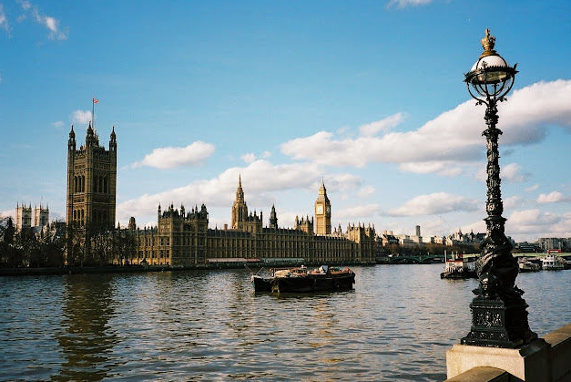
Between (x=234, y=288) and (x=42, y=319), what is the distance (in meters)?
32.3

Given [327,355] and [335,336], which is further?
[335,336]

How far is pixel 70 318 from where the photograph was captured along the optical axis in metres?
33.5

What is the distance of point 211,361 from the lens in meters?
21.0

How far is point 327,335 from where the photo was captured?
1053 inches

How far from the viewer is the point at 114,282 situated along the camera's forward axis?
75.9m

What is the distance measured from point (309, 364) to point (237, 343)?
18.1 feet

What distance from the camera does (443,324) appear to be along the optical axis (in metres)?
30.9

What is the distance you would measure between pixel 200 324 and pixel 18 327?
9636 millimetres

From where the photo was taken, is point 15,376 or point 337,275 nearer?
point 15,376

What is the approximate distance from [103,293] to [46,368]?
36.1 m

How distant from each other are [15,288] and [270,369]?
49.7m

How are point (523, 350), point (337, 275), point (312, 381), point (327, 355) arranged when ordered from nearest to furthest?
point (523, 350)
point (312, 381)
point (327, 355)
point (337, 275)

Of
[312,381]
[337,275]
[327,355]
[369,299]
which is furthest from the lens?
[337,275]

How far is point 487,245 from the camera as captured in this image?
887cm

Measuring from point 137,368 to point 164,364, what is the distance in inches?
40.9

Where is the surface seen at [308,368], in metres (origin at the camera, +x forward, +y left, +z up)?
(19.46, -0.79, -6.16)

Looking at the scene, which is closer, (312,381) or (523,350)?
(523,350)

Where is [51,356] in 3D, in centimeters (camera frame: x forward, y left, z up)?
(2195, 913, -644)

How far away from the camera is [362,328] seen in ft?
95.9

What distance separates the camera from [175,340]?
25.7 meters

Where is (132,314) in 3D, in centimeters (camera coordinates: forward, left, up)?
(3688, 1003, -807)

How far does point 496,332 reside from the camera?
8.23 m
